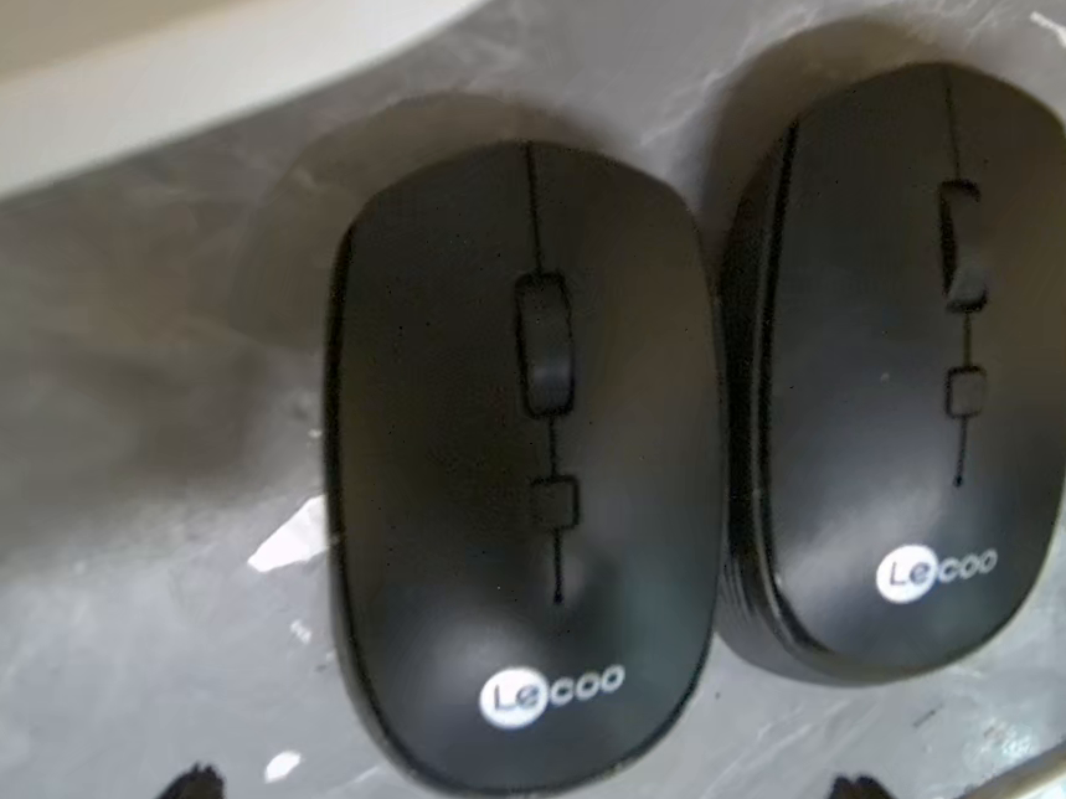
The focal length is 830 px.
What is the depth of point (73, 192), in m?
0.110
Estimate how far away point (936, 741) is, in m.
0.186
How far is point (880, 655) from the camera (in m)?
0.130
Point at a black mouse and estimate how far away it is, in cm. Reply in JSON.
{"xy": [525, 429], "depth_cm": 10.7}
